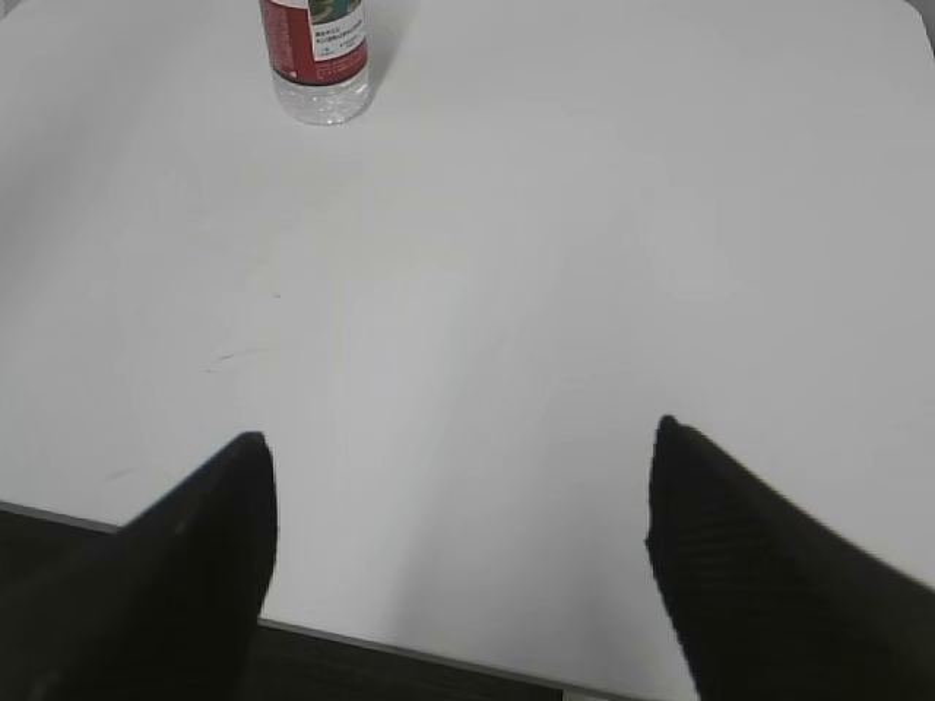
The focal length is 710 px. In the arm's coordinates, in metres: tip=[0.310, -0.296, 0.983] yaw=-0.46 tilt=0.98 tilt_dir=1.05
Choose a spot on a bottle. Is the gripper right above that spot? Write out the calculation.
Bottle: at (316, 37)
Where the gripper would land: (409, 654)
Error right in the image ≈ -0.067 m
Error up in the image ≈ 0.331 m
Image right, in the arm's axes = (cos(yaw), sin(yaw)) = (cos(-0.46), sin(-0.46)) = (0.896, -0.444)
Image up, in the arm's axes = (-sin(yaw), cos(yaw)) = (0.444, 0.896)
Move = error right × image right + error up × image up = -0.067 × (0.896, -0.444) + 0.331 × (0.444, 0.896) = (0.087, 0.326) m
New position = tip + move = (0.310, -0.296) + (0.087, 0.326) = (0.397, 0.030) m
Length of the move = √(0.087² + 0.326²) = 0.337 m
Lined up (within 0.02 m)? 0.337 ≥ 0.02, so no
